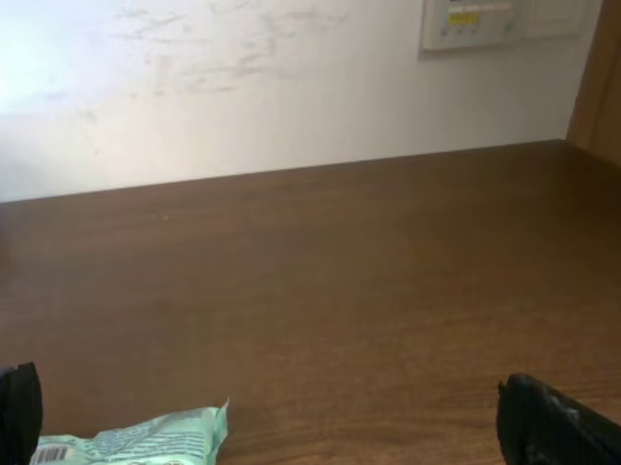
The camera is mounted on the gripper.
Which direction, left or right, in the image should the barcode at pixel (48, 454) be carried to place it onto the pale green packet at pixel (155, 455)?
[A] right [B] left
A
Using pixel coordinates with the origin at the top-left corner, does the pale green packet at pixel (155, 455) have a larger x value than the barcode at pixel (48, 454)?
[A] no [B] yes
B
